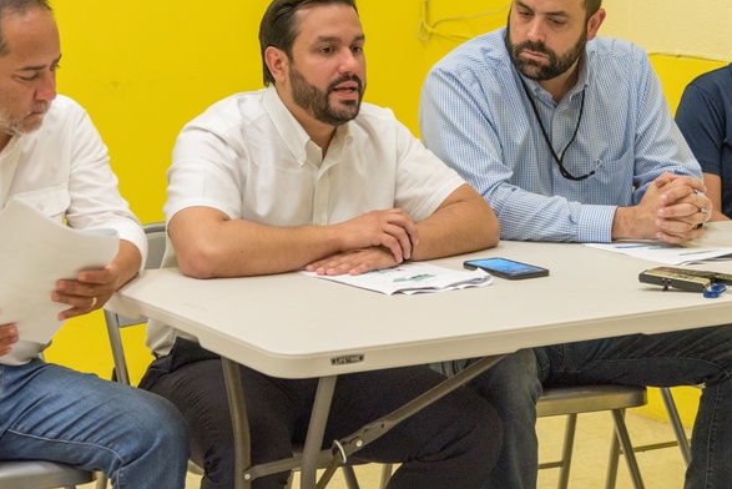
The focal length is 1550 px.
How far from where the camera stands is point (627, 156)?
3428 mm

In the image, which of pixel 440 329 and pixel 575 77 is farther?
pixel 575 77

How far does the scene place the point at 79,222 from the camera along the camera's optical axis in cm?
279

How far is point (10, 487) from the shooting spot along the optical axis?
2.47m

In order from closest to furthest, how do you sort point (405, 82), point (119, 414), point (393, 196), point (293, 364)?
point (293, 364)
point (119, 414)
point (393, 196)
point (405, 82)

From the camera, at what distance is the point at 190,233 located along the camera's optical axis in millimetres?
2696

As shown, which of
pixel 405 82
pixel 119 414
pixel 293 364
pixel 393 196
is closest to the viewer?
pixel 293 364

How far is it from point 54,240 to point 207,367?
0.56m

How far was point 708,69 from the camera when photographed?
439 cm

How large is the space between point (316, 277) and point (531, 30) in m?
0.87

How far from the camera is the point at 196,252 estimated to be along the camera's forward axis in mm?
2668

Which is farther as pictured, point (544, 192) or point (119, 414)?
point (544, 192)

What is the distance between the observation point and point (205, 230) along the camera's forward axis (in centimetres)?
269

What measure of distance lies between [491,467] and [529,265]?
0.37 m

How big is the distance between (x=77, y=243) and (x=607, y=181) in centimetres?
144

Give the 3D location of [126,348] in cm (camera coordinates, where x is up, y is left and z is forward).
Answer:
(-31, 71, 463)

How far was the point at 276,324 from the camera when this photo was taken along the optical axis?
2.31 meters

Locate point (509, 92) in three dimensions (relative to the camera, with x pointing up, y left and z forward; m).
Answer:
(0.32, -0.31, 3.31)

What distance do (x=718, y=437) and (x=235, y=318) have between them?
47.3 inches

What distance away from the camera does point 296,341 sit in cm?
220

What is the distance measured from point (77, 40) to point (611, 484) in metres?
1.96

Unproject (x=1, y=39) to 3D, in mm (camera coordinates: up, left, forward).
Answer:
(334, 592, 2516)

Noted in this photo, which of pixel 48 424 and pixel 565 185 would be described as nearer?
pixel 48 424
